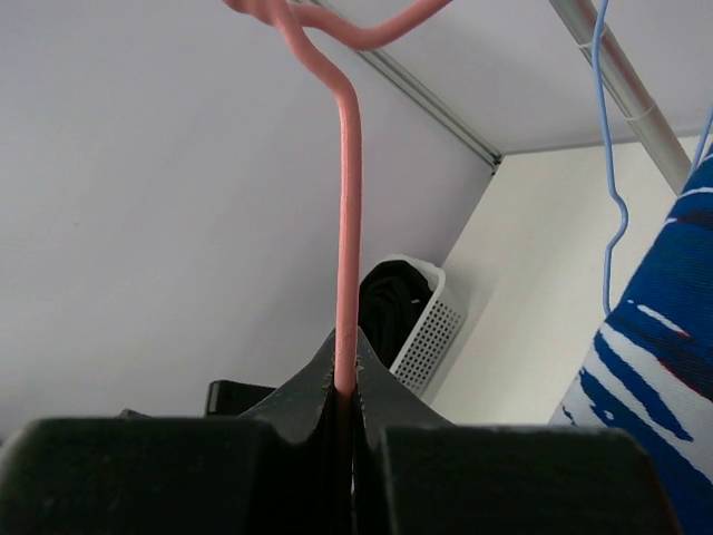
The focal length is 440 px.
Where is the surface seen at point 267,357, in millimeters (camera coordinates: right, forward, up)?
(-186, 916, -180)

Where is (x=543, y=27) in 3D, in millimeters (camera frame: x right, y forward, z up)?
(256, 593, 335)

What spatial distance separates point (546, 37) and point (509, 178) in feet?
1.06

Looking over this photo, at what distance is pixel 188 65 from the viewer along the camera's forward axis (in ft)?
2.52

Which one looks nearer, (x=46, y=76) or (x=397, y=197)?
(x=46, y=76)

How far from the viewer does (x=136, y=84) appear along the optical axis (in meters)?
0.75

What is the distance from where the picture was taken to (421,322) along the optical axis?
2.370 ft

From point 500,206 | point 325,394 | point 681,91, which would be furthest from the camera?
point 500,206

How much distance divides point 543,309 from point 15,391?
90.8 centimetres

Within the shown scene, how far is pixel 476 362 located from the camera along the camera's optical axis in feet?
2.35

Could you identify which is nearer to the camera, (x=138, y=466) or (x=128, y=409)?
(x=138, y=466)

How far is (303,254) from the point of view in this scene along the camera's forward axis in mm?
904

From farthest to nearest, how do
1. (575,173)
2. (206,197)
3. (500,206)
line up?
(500,206)
(206,197)
(575,173)

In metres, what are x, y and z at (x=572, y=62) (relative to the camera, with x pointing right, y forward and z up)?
(0.310, 0.622, 0.300)

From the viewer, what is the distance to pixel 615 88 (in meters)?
0.34

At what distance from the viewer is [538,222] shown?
0.76 metres

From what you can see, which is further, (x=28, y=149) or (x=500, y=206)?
(x=500, y=206)

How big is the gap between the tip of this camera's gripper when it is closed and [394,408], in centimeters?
7.0

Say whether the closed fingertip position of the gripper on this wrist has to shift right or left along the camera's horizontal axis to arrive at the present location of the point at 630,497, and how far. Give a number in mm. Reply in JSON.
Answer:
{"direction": "right", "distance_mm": 23}

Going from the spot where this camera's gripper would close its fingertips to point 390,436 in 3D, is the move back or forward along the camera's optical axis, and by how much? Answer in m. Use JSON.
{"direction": "back", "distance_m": 0.113}

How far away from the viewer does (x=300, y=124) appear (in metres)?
0.85

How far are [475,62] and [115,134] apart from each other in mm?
632

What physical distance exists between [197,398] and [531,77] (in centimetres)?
85.0

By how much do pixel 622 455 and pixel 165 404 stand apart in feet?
3.12

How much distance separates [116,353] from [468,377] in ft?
2.10

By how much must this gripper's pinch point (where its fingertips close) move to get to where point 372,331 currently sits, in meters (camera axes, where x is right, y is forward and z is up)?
(0.031, 0.592, -0.082)

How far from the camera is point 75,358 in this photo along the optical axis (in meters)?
0.79
